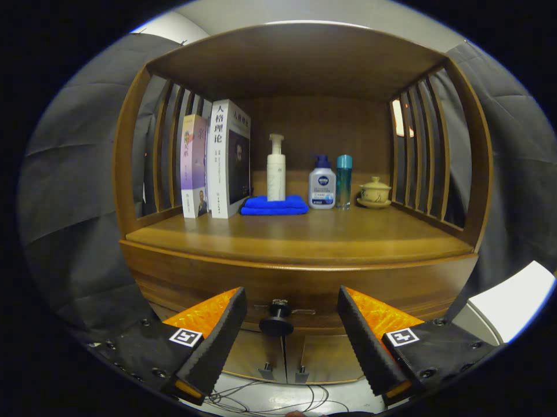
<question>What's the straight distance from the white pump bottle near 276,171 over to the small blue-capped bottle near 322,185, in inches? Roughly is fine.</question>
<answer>Approximately 4 in</answer>
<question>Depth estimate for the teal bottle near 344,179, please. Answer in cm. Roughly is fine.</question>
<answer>Approximately 41 cm</answer>
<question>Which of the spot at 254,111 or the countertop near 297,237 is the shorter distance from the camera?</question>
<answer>The countertop near 297,237</answer>
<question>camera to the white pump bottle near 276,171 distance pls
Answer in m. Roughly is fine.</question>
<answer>Approximately 0.42 m</answer>
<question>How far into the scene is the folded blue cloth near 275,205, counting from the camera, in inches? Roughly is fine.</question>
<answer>Approximately 15 in</answer>
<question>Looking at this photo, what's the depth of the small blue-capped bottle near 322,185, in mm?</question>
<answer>Approximately 407 mm</answer>
